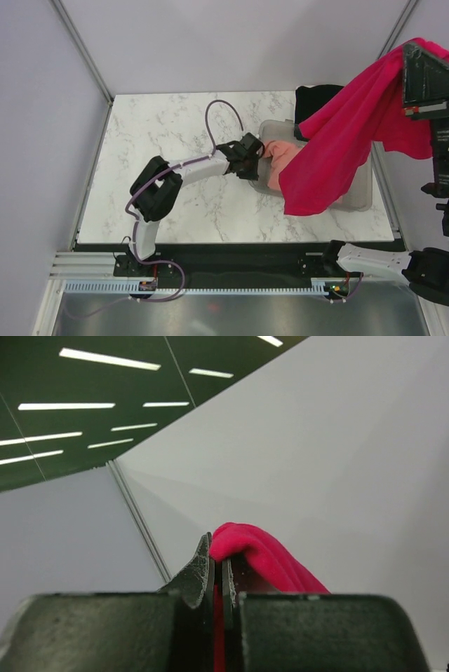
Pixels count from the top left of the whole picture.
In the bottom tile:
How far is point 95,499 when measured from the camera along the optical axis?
1016 mm

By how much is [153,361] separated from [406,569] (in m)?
3.035

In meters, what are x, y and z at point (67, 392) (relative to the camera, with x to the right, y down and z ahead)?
(-1.616, -1.171, 2.821)

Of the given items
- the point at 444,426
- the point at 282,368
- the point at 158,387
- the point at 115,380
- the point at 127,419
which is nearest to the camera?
the point at 444,426

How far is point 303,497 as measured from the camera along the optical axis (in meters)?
0.764

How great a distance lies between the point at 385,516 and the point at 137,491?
33.54 inches

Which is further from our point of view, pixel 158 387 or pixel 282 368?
pixel 158 387

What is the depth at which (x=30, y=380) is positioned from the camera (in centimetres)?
257.8

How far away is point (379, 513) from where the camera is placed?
2.234 feet

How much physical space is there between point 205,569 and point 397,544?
29.19 inches

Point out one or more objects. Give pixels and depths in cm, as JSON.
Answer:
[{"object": "red shirt", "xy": [260, 552], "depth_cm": 11.4}]

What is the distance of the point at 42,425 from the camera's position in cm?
301.5

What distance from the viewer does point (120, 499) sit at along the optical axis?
3.607ft

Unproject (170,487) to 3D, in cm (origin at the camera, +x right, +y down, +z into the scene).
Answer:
(-19.2, -6.3, 99.6)

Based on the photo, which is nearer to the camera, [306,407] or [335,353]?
[335,353]

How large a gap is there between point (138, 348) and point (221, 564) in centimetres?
316.5

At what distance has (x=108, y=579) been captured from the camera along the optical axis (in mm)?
976

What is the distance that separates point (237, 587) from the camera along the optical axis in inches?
3.16
